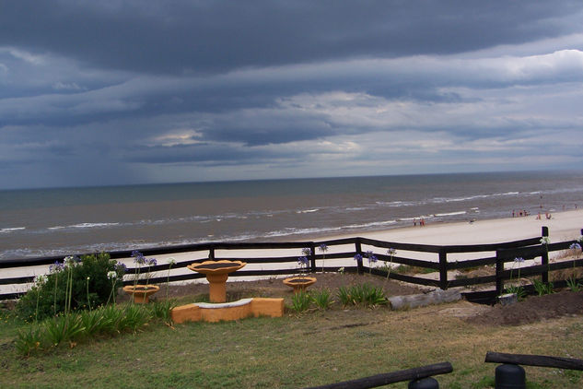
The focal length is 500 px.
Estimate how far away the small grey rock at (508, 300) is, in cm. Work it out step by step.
Edge pixels: (498, 300), (517, 297)
True span ~ 35.0 cm
Apparent span = sqrt((517 - 498)**2 + (300 - 297)**2) = 19 px
Depth = focal length * true span / apparent span = 500 * 35.0 / 19 = 921.1 cm
